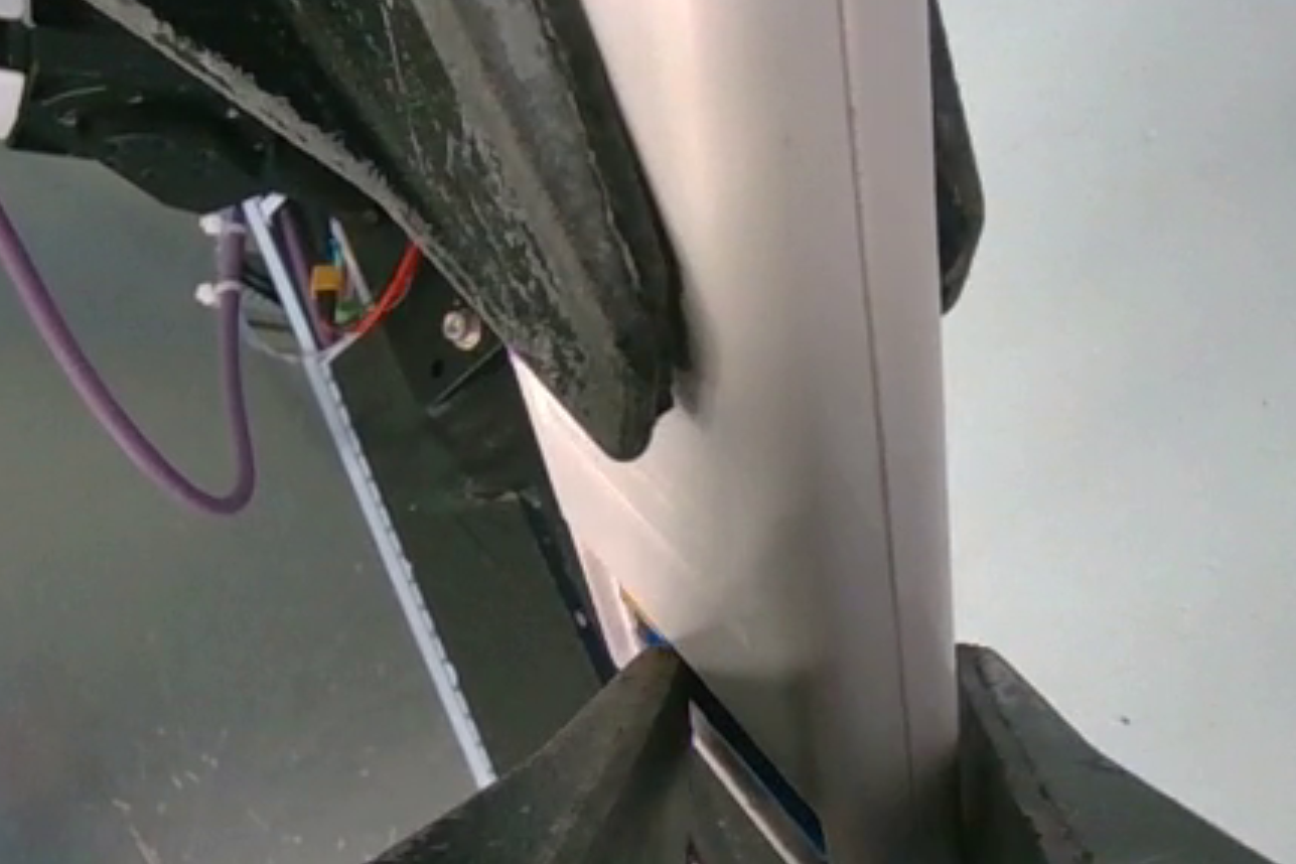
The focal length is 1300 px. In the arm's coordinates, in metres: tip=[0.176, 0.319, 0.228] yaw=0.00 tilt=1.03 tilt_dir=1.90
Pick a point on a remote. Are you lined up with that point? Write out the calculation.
Remote: at (789, 394)
Where the gripper would land, going straight down: (1219, 628)
Offset right in the picture ≈ 0.031 m, after correcting for the viewing angle (in raw pixels, the point is left of the landing spot)
Offset up in the picture ≈ 0.020 m
Picture right, in the arm's axes = (cos(yaw), sin(yaw)) = (cos(0.00), sin(0.00)) = (1.000, 0.000)
Picture up, in the arm's axes = (-sin(yaw), cos(yaw)) = (0.000, 1.000)
Move = offset right × picture right + offset up × picture up = 0.031 × (1.000, 0.000) + 0.020 × (0.000, 1.000) = (0.031, 0.020) m
Target = tip + move = (0.176, 0.319) + (0.031, 0.020) = (0.207, 0.339) m
Distance to move = √(0.031² + 0.020²) = 0.037 m
Lined up (within 0.02 m)? 0.037 ≥ 0.02, so no
